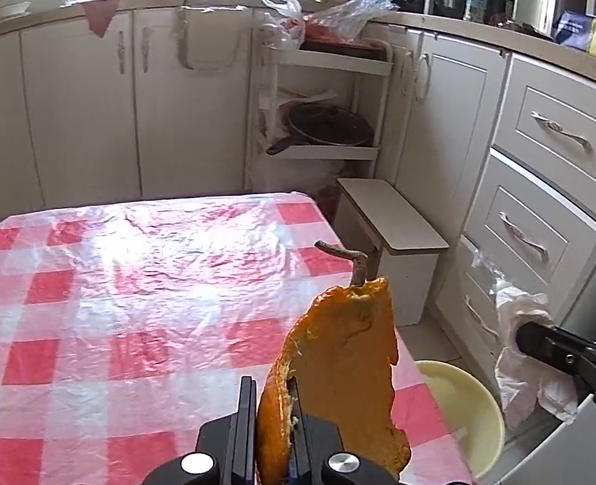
Measure the straight-line distance from the spot at pixel 248,254 to the spot at pixel 266,427. In centimeters, please. Return JSON. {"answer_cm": 37.5}
Of the two, the spot at pixel 266,427 and the spot at pixel 186,475, which is closest to the camera? Return JSON. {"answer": "spot at pixel 186,475"}
What's the z-distance of the spot at pixel 248,254 from the camera in centimeters? Return JSON. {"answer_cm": 45.9}
In this picture, how far from the camera is the spot at pixel 242,190 in centimeters? Return JSON. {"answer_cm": 138.0}
How much distance separates the camera from the spot at pixel 21,182 in centimeters? Return JSON. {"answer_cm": 106.9}
Q: distance between the spot at pixel 242,190 and the spot at pixel 21,182 in centimeters? Return JSON. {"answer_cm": 81.3}
